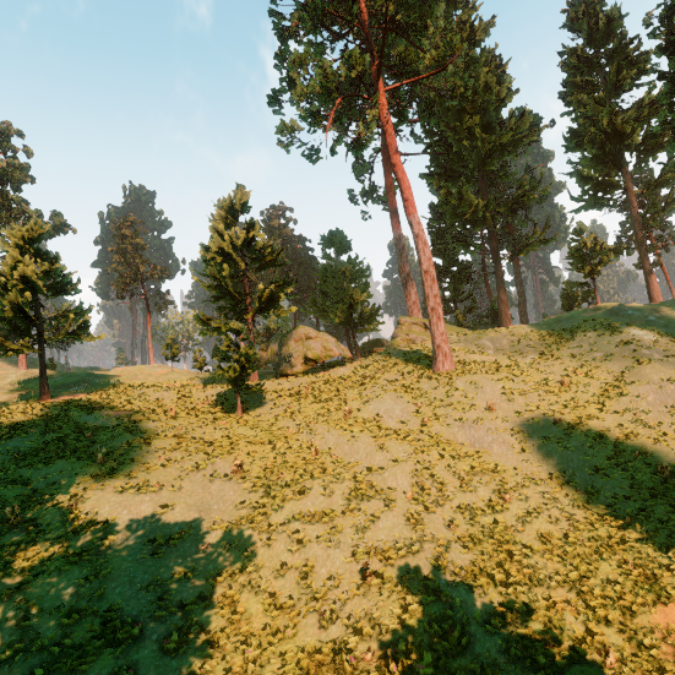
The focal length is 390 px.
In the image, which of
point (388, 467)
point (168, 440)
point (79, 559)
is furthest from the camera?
point (168, 440)

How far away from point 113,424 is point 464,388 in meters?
21.6

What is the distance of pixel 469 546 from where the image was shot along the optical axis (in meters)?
14.6

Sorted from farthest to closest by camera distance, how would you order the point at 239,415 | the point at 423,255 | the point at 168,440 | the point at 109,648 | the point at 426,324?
the point at 426,324 > the point at 423,255 > the point at 239,415 > the point at 168,440 > the point at 109,648

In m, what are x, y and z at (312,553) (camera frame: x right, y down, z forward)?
(-0.85, 7.90, 14.46)

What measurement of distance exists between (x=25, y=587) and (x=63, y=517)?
10.2 feet

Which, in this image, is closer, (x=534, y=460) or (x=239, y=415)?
(x=534, y=460)

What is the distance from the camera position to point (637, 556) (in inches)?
545

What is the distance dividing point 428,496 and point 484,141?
4344 centimetres

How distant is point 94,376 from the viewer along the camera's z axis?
38358mm

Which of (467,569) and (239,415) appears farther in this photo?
(239,415)

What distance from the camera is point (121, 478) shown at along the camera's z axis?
1764 centimetres

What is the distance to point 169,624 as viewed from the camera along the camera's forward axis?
482 inches

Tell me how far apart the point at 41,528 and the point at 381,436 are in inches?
573

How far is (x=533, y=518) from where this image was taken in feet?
52.5

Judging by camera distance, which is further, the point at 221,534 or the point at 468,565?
the point at 221,534

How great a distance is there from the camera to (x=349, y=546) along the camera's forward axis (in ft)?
48.4

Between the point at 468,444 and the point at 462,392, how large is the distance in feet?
15.5

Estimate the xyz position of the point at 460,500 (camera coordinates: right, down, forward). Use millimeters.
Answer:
(5474, 7228, 17120)

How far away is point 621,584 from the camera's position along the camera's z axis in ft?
41.9

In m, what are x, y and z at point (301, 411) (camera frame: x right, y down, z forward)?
(-2.20, 4.72, 25.31)

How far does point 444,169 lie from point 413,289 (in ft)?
60.0

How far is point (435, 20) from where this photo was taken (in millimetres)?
31782
